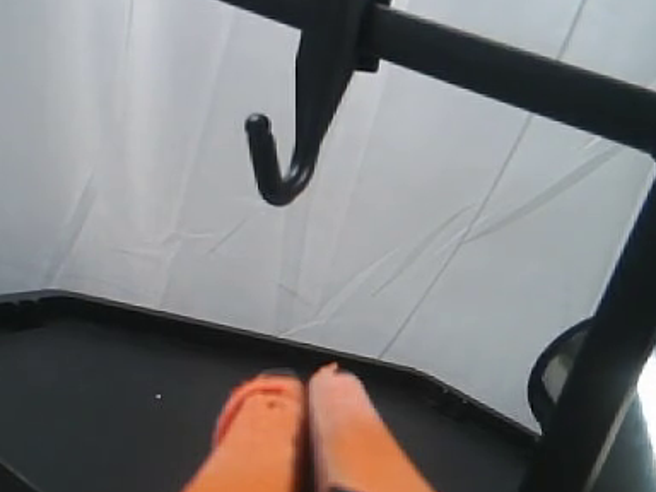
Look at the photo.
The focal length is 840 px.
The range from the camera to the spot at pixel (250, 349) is 42 cm.
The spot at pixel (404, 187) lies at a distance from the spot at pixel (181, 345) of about 41 cm.
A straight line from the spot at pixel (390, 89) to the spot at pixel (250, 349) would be 39 cm long.
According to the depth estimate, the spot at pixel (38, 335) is 34 cm from the camera.
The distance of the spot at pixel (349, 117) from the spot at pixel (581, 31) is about 21 cm.
